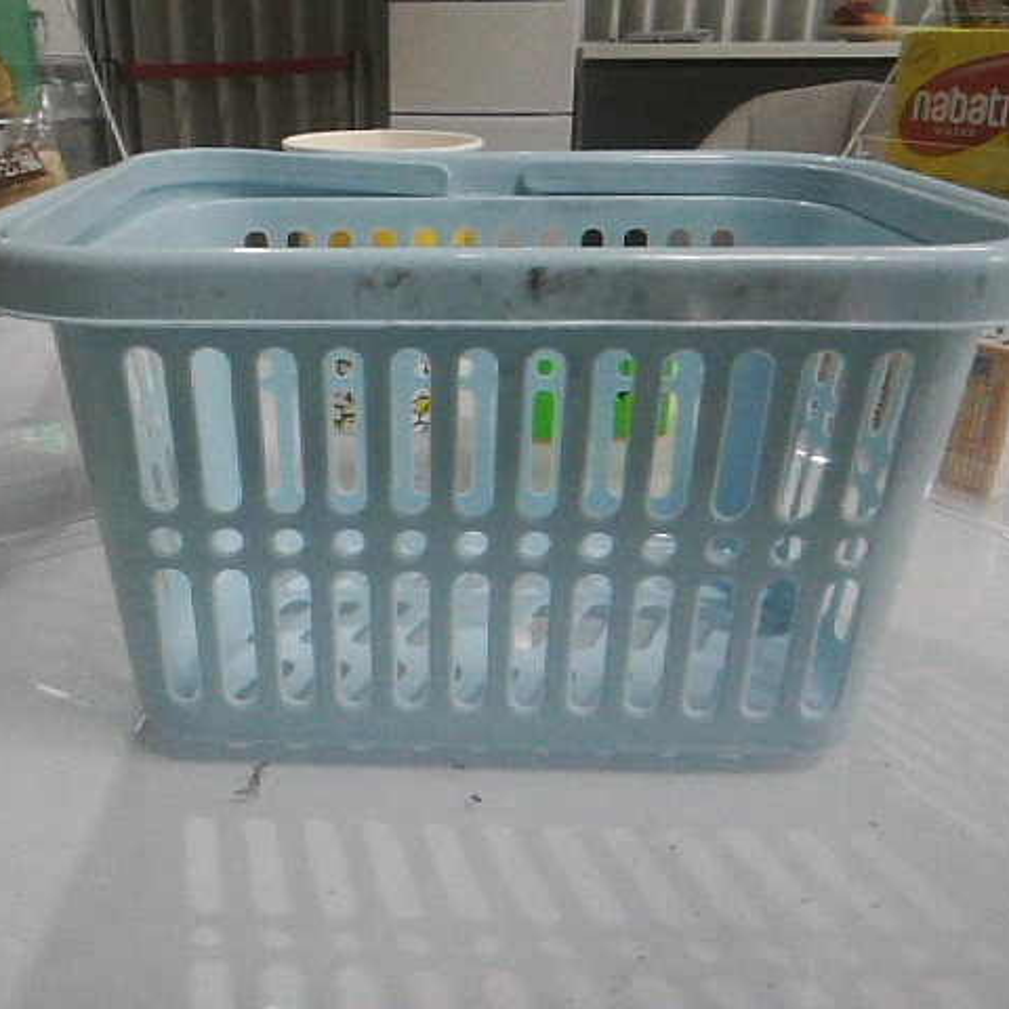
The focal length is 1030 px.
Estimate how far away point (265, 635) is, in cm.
33.7
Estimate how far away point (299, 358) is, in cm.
29.2
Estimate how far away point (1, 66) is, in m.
0.593
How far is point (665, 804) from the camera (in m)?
0.344
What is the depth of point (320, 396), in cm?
29.7
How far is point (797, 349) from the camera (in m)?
0.285
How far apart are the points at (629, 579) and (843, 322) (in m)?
0.100
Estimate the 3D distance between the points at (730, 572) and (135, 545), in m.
0.185
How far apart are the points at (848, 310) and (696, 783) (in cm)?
17.2
